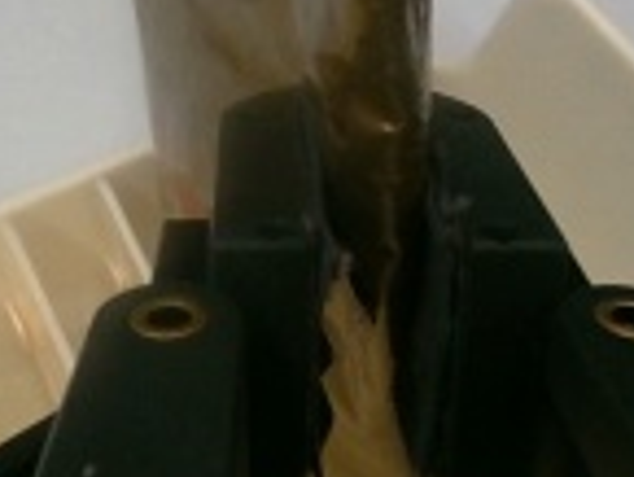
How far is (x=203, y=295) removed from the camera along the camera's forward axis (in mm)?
76

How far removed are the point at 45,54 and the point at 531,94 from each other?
146mm

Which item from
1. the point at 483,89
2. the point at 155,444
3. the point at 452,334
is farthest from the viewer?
the point at 483,89

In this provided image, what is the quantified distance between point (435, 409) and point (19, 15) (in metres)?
0.233

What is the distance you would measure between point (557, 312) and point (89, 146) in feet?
0.669

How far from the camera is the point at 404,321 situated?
0.088 meters

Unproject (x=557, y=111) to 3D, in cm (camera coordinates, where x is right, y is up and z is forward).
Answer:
(4.9, 2.6, 19.7)

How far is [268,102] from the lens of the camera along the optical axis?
9.5 centimetres

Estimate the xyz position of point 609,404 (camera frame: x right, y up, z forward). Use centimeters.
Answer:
(2.0, -1.1, 6.7)

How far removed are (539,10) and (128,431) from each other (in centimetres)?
15.4

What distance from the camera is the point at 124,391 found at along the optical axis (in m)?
0.066

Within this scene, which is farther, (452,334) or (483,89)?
(483,89)

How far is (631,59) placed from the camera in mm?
178

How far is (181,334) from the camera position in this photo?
7.1 centimetres

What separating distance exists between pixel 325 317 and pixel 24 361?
152mm

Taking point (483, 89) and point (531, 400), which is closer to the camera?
point (531, 400)

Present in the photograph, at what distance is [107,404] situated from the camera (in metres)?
0.064

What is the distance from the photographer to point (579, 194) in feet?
0.653

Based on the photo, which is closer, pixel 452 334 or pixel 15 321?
pixel 452 334

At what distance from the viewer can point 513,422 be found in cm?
8.4

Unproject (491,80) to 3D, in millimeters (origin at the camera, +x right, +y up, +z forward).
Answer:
(38, 35, 210)

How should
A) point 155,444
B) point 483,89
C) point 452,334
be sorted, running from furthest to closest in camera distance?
point 483,89, point 452,334, point 155,444
